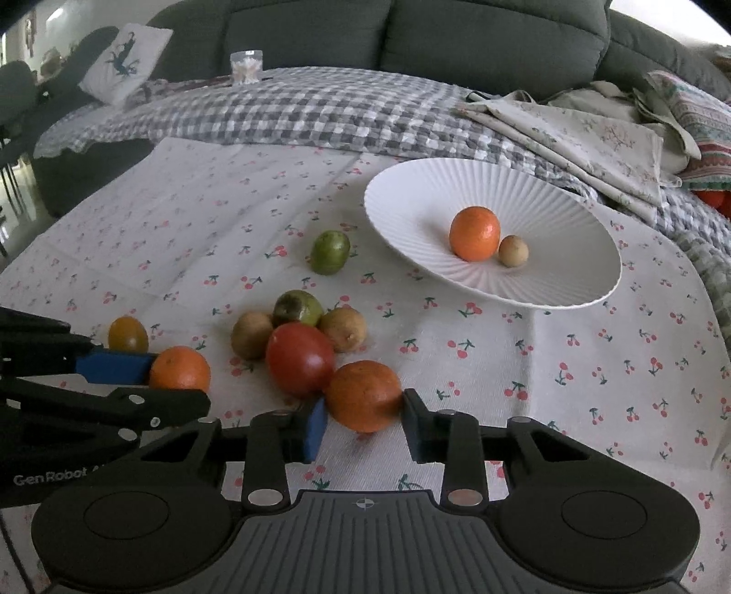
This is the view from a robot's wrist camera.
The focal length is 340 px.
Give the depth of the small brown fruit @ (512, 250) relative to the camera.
0.242 m.
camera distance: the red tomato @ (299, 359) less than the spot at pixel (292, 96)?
Yes.
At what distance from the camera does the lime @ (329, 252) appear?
0.234 m.
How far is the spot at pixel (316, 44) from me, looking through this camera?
0.759 m.
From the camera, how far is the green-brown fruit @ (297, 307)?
0.188 m.
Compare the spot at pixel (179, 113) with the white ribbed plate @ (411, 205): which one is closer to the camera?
The white ribbed plate @ (411, 205).
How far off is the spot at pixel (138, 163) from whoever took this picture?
0.439 m.
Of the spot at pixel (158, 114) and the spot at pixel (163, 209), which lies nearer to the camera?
The spot at pixel (163, 209).
